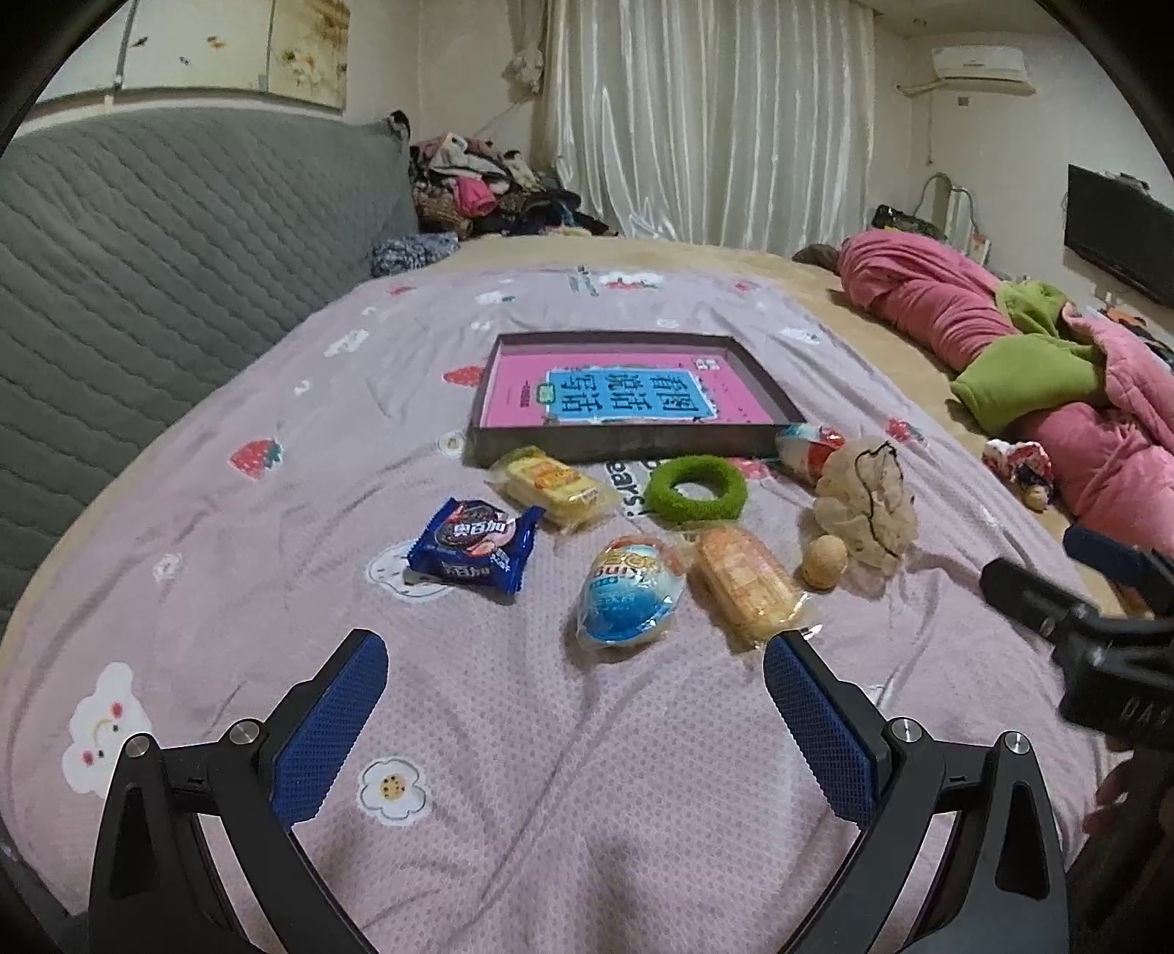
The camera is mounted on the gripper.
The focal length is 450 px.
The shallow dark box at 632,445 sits 15.1 in from the camera.
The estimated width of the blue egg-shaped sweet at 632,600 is 1.9 in.
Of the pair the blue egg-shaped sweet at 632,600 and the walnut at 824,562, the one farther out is the walnut.
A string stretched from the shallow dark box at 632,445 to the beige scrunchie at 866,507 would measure 7.9 in.
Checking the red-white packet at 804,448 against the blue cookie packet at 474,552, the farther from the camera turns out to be the red-white packet.
